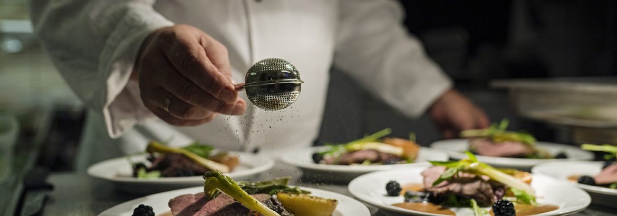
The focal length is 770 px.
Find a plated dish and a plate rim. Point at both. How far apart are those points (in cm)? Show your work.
Plated dish: pixel (156, 183), depth ≈ 107.2 cm
Plate rim: pixel (186, 179), depth ≈ 106.8 cm
Offset in the image plane ≈ 4.3 cm
Depth offset = 107.2 - 106.8 = 0.4 cm
Straight-line distance = √(offset in the image plane² + depth offset²) = √(4.3² + 0.4²) = 4.3 cm
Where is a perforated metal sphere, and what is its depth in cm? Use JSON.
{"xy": [272, 84], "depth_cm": 84.2}
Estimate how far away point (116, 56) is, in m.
0.998
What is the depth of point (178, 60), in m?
0.896
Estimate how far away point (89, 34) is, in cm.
109.3
